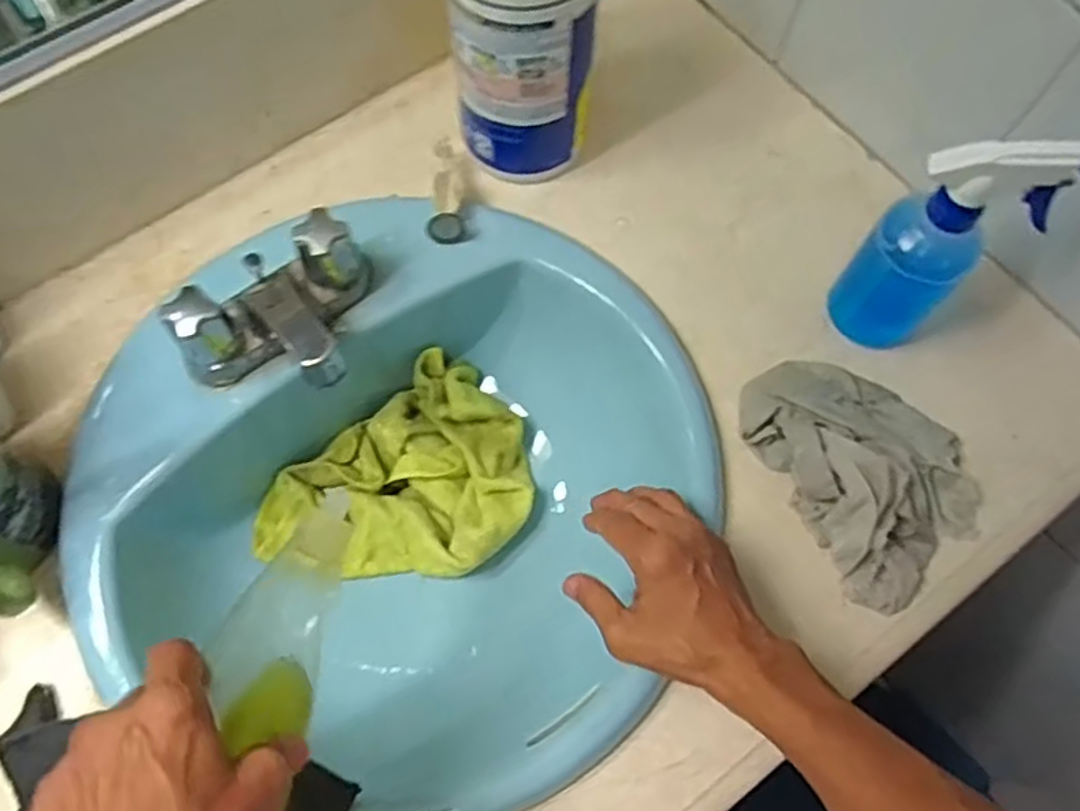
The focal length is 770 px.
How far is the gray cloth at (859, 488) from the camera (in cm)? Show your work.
Edge pixels: (759, 374), (910, 603)
Actual size: about 19.5 cm
Apparent size = sqrt((910 - 759)^2 + (603 - 374)^2) = 274 px
Distance = focal length * actual size / apparent size = 770 * 19.5 / 274 = 54.8 cm
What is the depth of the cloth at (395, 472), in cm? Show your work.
Edge pixels: (260, 503), (535, 503)
Actual size: about 22.8 cm
Apparent size = 535 - 260 = 275 px
Distance = focal length * actual size / apparent size = 770 * 22.8 / 275 = 63.8 cm
